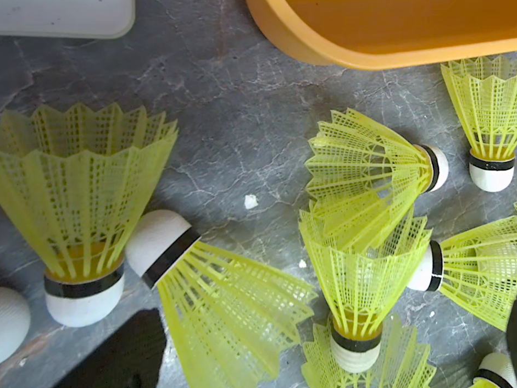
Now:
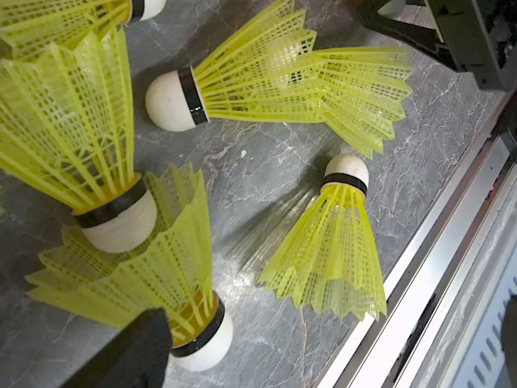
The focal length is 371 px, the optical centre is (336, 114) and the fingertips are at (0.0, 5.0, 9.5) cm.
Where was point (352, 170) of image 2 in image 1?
[507, 375]
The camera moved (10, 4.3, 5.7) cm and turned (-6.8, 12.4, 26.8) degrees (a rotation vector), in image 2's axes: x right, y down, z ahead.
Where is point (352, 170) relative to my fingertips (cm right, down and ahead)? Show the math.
Match in image 1: (507, 375)
Lens distortion: small
With the camera's turn undone = (507, 375) rotated by (6.8, -12.4, -26.8) degrees = (486, 225)
Disparity in x = 486 - 352 = 134 px
Pixels from centre = 486 - 336 = 150 px
Depth = (focal length * move right - pixels from centre * move ahead) / disparity = (371 * 10 - 150 * 5.7) / 134 = (3710 - 855) / 134 = 2855 / 134 = 21.3 cm
Right of the camera ~ 0.9 cm
Down from the camera ~ 3.0 cm
Offset = (right, down, depth) - fingertips = (0.9, 3.0, 21.3) - (0.0, 5.0, 9.5) = (0.9, -2.0, 11.8) cm
Between the fingers? no
